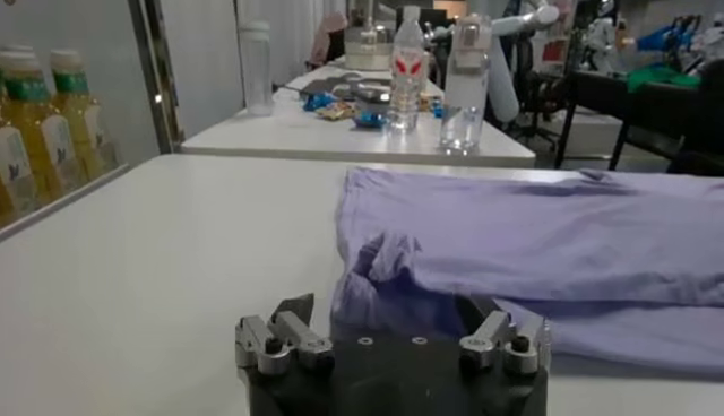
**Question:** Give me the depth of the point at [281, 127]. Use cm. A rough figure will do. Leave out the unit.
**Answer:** 74

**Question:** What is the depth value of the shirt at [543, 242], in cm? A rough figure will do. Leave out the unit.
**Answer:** 33

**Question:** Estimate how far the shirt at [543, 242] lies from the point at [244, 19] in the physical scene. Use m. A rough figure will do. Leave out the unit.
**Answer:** 3.09

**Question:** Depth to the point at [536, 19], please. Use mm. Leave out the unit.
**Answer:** 1715

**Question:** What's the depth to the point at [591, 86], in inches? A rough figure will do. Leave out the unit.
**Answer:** 100

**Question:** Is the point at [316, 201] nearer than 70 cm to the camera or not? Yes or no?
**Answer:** Yes

